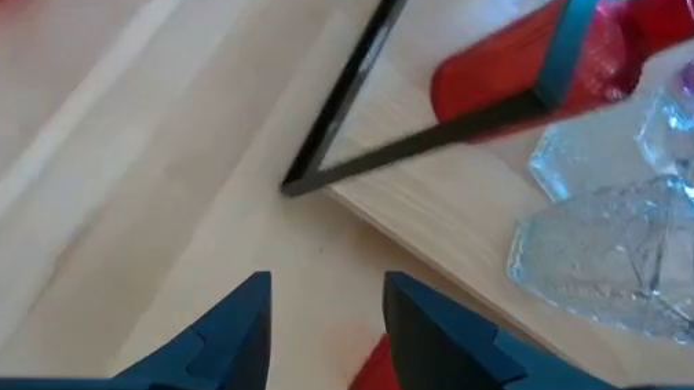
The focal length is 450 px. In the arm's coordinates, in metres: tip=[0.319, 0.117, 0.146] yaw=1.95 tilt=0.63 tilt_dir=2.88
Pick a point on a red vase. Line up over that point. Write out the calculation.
Red vase: at (640, 25)
Going straight down, the gripper lands at: (193, 281)
Offset right in the picture ≈ 0.150 m
Offset up in the picture ≈ 0.105 m
Picture right, in the arm's axes = (cos(yaw), sin(yaw)) = (cos(1.95), sin(1.95)) = (-0.370, 0.929)
Picture up, in the arm's axes = (-sin(yaw), cos(yaw)) = (-0.929, -0.370)
Move = offset right × picture right + offset up × picture up = 0.150 × (-0.370, 0.929) + 0.105 × (-0.929, -0.370) = (-0.153, 0.101) m
New position = tip + move = (0.319, 0.117) + (-0.153, 0.101) = (0.166, 0.218) m
Length of the move = √((-0.153)² + 0.101²) = 0.183 m
Already lined up (within 0.02 m)? 0.183 ≥ 0.02, so no
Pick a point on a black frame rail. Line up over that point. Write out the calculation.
Black frame rail: at (539, 101)
Going straight down, the gripper lands at: (193, 281)
Offset right in the picture ≈ 0.052 m
Offset up in the picture ≈ 0.048 m
Picture right, in the arm's axes = (cos(yaw), sin(yaw)) = (cos(1.95), sin(1.95)) = (-0.370, 0.929)
Picture up, in the arm's axes = (-sin(yaw), cos(yaw)) = (-0.929, -0.370)
Move = offset right × picture right + offset up × picture up = 0.052 × (-0.370, 0.929) + 0.048 × (-0.929, -0.370) = (-0.064, 0.031) m
New position = tip + move = (0.319, 0.117) + (-0.064, 0.031) = (0.255, 0.148) m
Length of the move = √((-0.064)² + 0.031²) = 0.071 m
Already lined up (within 0.02 m)? 0.071 ≥ 0.02, so no
